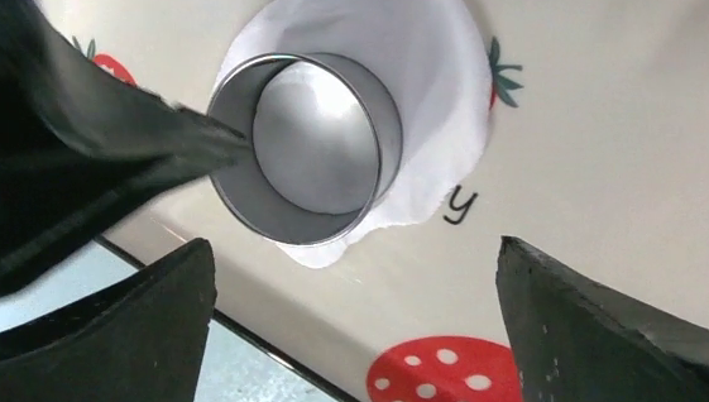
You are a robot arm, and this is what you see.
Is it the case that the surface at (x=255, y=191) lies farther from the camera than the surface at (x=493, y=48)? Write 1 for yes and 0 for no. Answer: 1
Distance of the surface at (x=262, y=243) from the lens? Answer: approx. 0.253 metres
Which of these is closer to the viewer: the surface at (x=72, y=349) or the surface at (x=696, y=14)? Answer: the surface at (x=72, y=349)
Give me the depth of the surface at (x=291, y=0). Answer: approx. 0.213 metres
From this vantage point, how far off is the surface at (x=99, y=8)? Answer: approx. 0.248 metres
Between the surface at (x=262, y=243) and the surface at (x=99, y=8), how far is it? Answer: approx. 0.132 metres
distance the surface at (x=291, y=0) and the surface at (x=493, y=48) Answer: approx. 0.082 metres
